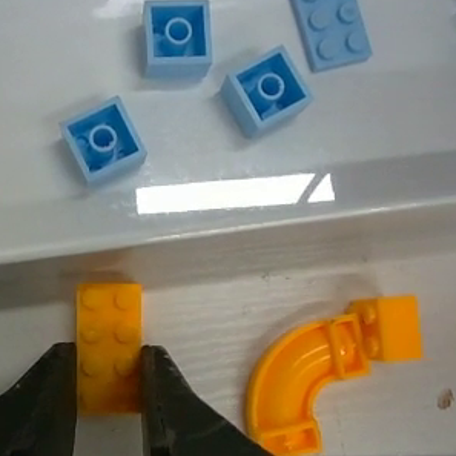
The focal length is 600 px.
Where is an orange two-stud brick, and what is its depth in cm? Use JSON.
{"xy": [108, 318], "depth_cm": 14.7}
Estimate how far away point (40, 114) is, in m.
0.153
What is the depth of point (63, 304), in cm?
15.4
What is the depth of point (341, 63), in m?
0.157
